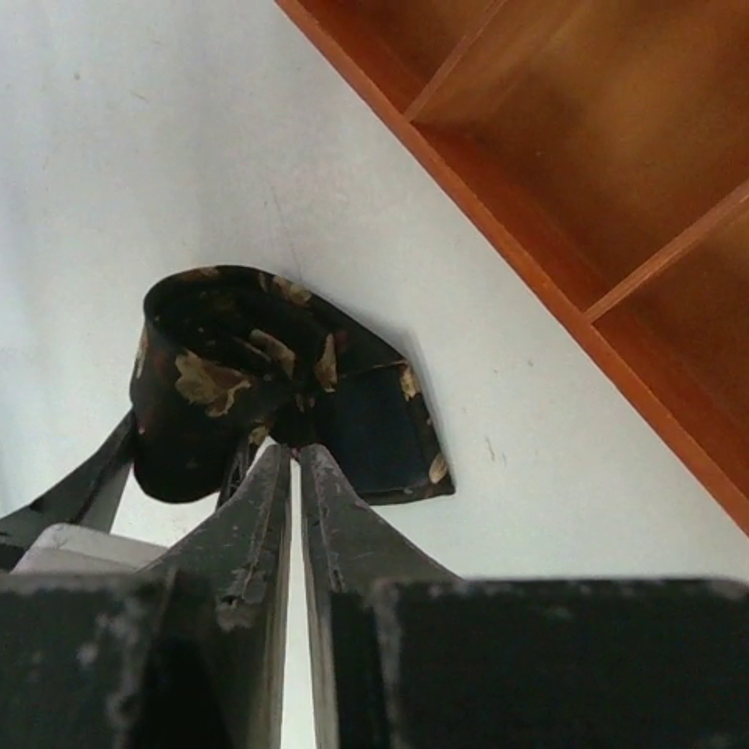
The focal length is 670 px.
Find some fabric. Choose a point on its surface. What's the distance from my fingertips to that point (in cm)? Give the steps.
Where the fingertips would meet: pixel (292, 456), depth ~ 14.9 cm
Fabric: pixel (259, 365), depth ~ 28.6 cm
Forward = object depth - fingertip depth = 28.6 - 14.9 = 13.7 cm
Right of the fingertips ~ -1.5 cm
Down from the fingertips ~ -2.2 cm
Total distance = sqrt(forward**2 + right**2 + down**2) = sqrt(13.7**2 + (-1.5)**2 + (-2.2)**2) = 14.0 cm
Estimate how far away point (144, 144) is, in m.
0.358
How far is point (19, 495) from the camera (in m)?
0.504
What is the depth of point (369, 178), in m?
0.277
